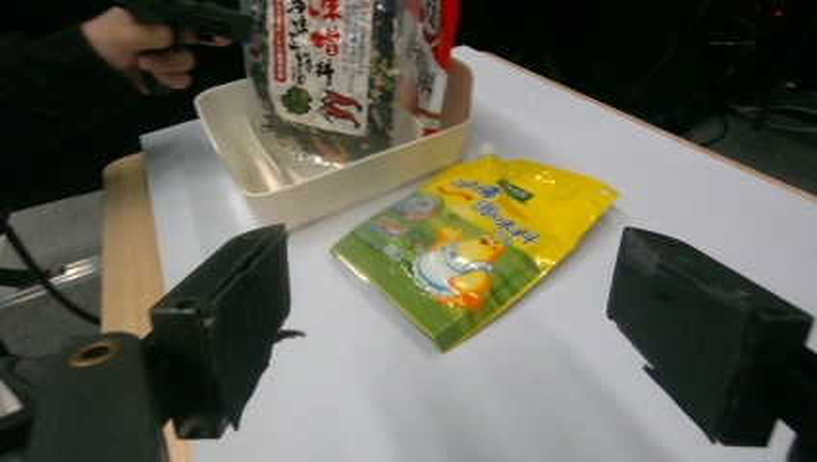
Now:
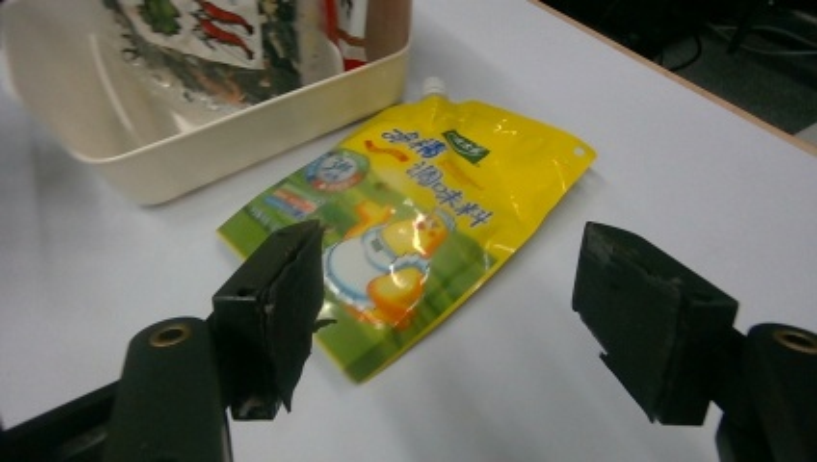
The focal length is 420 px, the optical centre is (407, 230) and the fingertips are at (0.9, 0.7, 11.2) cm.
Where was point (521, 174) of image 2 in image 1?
[559, 209]
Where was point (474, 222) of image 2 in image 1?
[525, 241]
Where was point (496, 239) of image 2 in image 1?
[542, 253]
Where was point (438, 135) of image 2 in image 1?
[493, 183]
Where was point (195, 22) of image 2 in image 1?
[321, 104]
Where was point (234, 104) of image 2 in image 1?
[338, 162]
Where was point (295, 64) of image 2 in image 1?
[389, 131]
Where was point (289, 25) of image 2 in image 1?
[388, 105]
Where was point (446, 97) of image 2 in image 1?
[497, 156]
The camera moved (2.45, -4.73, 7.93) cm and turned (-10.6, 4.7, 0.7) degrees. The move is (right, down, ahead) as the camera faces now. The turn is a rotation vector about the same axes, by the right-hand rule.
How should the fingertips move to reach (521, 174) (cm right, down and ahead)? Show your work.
Same point in image 1: (559, 209)
Lens distortion: small
Without the rotation = (559, 209) rotated by (10.6, -4.7, -0.7) degrees = (524, 129)
Disparity in y = 129 - 174 = -45 px
Pixels from centre = 129 - 230 = -101 px
Depth = (focal length * move down - pixels from centre * move ahead) / disparity = (420 * (-4.73) - (-101) * 7.93) / (-45) = (-1986.6 - (-800.93)) / (-45) = -1185.67 / (-45) = 26.3 cm
Right of the camera = (x - centre x) * depth / focal length = (521 - 407) * 26.3 / 420 = 7.1 cm
Down from the camera = (y - centre y) * depth / focal length = (174 - 230) * 26.3 / 420 = -3.5 cm
From the fingertips = (right, down, depth) - fingertips = (7.1, -3.5, 26.3) - (0.9, 0.7, 11.2) = (6.2, -4.2, 15.1) cm
Between the fingers? no
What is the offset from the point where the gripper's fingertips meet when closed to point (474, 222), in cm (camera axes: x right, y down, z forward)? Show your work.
Same point in image 1: (525, 241)
Lens distortion: small
Without the rotation = (525, 241) rotated by (10.6, -4.7, -0.7) degrees = (489, 162)
Disparity in y = 162 - 222 = -60 px
Pixels from centre = 162 - 230 = -68 px
Depth = (focal length * move down - pixels from centre * move ahead) / disparity = (420 * (-4.73) - (-68) * 7.93) / (-60) = (-1986.6 - (-539.24)) / (-60) = -1447.36 / (-60) = 24.1 cm
Right of the camera = (x - centre x) * depth / focal length = (474 - 407) * 24.1 / 420 = 3.8 cm
Down from the camera = (y - centre y) * depth / focal length = (222 - 230) * 24.1 / 420 = -0.5 cm
From the fingertips = (right, down, depth) - fingertips = (3.8, -0.5, 24.1) - (0.9, 0.7, 11.2) = (2.9, -1.2, 12.9) cm
Between the fingers? no
